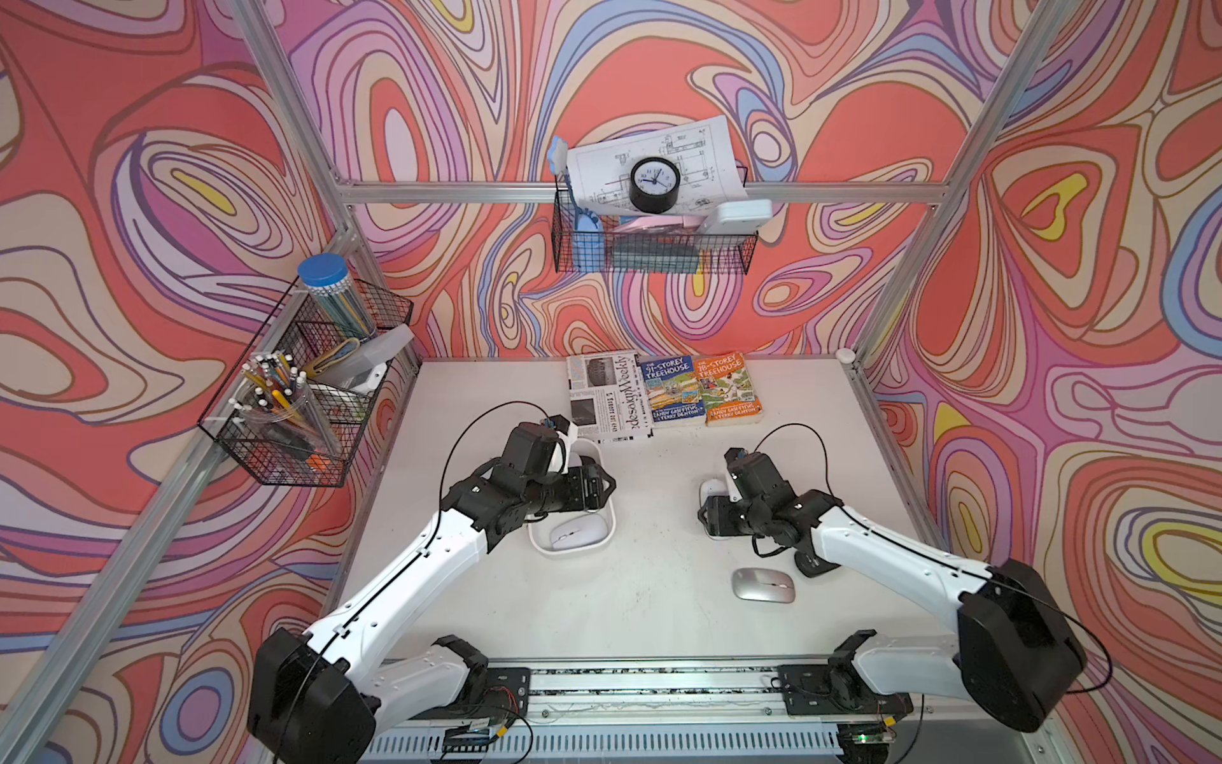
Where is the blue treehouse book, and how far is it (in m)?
(672, 384), 1.141 m
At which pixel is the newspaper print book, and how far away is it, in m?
(609, 401), 1.089 m
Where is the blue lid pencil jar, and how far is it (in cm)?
(345, 309), 74.9 cm
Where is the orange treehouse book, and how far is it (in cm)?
(727, 396), 111.5 cm
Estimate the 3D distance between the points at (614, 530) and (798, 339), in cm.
73.5
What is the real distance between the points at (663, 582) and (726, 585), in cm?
11.6
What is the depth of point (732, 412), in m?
1.083
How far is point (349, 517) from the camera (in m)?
0.979
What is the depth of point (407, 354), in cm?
121.3
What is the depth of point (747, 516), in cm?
73.0
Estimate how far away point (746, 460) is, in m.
0.699
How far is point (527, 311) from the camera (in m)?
1.153
